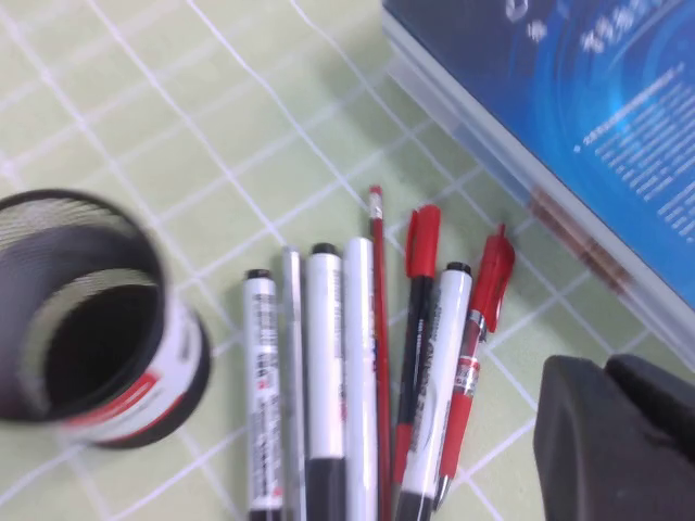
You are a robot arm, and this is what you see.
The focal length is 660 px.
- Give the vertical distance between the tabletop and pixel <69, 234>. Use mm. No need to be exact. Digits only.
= 73
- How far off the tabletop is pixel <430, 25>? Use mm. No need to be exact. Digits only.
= 55
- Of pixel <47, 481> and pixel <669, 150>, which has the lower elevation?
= pixel <47, 481>
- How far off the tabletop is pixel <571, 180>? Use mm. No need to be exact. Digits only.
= 59
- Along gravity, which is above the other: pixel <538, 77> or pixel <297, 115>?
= pixel <538, 77>
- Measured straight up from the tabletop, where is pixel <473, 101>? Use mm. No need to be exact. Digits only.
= 51
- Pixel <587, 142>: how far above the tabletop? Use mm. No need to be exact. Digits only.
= 66
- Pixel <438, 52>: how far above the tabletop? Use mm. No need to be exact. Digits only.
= 55
